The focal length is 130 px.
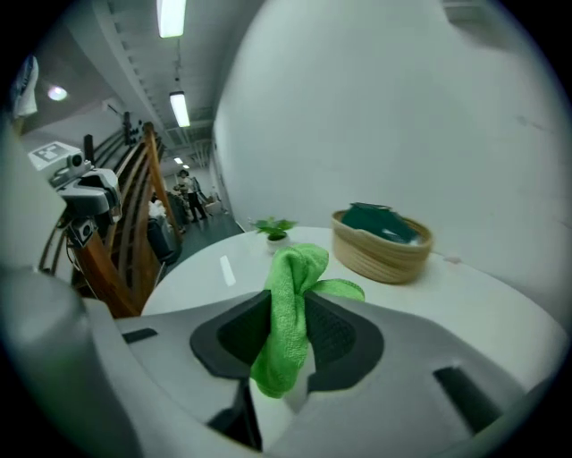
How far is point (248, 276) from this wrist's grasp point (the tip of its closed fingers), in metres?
0.20

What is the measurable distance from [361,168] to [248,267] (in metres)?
0.41

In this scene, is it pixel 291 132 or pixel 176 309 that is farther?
pixel 291 132

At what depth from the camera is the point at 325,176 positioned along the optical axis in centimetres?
46.6

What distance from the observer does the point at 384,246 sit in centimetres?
18.5

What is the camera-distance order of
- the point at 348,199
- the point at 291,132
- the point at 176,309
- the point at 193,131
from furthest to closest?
the point at 193,131
the point at 291,132
the point at 348,199
the point at 176,309

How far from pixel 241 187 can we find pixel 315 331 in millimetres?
1643

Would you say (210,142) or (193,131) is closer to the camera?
(193,131)

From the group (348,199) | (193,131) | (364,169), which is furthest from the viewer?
(193,131)

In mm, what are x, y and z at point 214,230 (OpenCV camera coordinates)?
(-1572, 145, 2675)

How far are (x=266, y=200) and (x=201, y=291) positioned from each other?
2.726 feet

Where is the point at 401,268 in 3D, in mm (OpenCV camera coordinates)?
(190, 75, 177)

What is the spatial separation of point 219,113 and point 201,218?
2864 millimetres

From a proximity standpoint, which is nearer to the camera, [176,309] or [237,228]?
[176,309]

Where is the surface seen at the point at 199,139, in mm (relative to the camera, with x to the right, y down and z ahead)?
(-2523, -2439, 3096)

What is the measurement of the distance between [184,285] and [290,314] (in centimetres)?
31.2

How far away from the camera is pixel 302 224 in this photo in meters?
0.69

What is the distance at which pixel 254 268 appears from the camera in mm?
302

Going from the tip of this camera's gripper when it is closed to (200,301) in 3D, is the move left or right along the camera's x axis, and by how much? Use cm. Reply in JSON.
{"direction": "left", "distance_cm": 16.7}

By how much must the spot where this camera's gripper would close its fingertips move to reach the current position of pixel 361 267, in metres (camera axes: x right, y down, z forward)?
(0.148, 0.031, 0.122)

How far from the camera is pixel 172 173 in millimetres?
3327

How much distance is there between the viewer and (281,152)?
657 mm

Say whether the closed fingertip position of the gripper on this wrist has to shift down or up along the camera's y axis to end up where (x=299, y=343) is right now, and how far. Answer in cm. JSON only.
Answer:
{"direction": "down", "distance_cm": 3.9}

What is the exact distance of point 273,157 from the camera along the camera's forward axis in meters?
0.74

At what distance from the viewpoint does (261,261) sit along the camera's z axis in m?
0.32

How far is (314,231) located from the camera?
16.94 inches

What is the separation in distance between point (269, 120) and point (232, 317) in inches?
33.95
